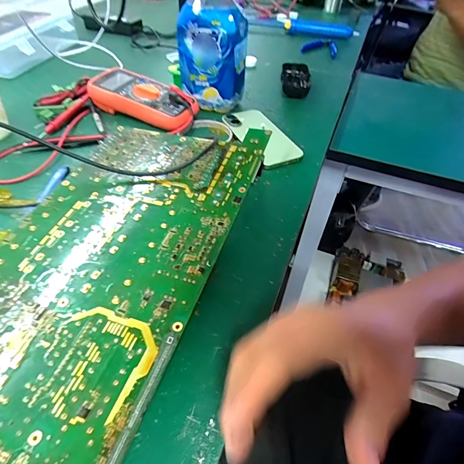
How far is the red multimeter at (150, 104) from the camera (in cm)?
53.7
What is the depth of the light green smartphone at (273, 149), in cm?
50.3
